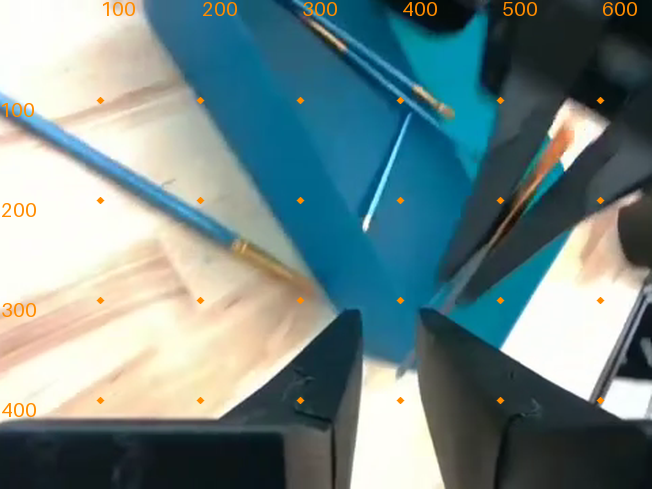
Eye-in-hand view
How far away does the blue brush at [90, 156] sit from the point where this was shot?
About 18.4 centimetres
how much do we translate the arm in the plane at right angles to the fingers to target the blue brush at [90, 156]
Left by 12.0 centimetres, up by 2.9 centimetres
